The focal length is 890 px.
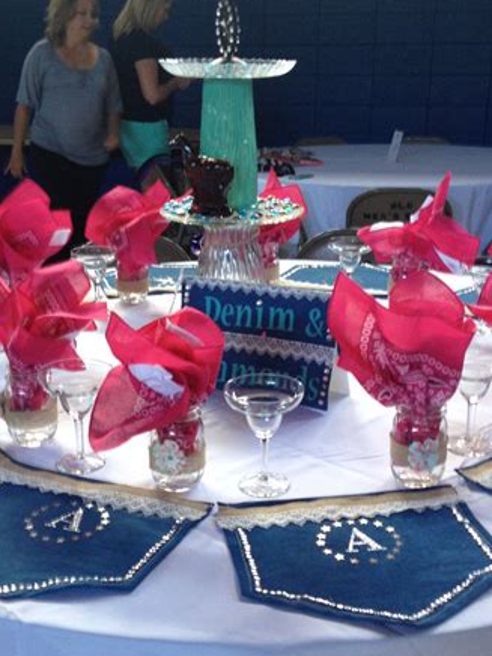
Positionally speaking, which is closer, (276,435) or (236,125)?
(276,435)

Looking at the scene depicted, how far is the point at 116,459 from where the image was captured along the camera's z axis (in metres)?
1.25

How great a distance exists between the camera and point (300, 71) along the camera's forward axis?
264 inches

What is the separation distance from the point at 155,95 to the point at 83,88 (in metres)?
0.35

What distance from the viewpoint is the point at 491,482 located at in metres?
1.19

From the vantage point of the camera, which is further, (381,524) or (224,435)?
(224,435)

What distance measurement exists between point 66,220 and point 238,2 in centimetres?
532

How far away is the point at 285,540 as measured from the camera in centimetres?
105

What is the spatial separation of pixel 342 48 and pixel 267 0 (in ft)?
2.14

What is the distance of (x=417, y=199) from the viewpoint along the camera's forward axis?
3252 mm

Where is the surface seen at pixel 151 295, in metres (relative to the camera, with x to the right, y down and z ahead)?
(-0.22, -0.07, 2.03)

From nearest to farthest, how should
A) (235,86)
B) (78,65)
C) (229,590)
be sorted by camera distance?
1. (229,590)
2. (235,86)
3. (78,65)

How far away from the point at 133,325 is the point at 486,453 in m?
0.80

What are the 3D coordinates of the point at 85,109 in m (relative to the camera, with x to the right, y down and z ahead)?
(-0.77, -1.05, 4.31)

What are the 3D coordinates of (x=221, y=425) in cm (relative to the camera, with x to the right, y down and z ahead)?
(-4, 15, 137)

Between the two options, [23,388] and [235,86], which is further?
[235,86]

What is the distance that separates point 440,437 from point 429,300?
194 millimetres

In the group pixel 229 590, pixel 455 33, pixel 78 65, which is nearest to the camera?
pixel 229 590

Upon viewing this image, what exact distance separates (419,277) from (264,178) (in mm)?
2476

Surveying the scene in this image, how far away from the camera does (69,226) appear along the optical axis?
1.74m

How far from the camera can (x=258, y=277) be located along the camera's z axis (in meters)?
1.83

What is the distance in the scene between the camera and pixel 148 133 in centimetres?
454

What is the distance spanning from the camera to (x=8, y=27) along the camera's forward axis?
7.03 m
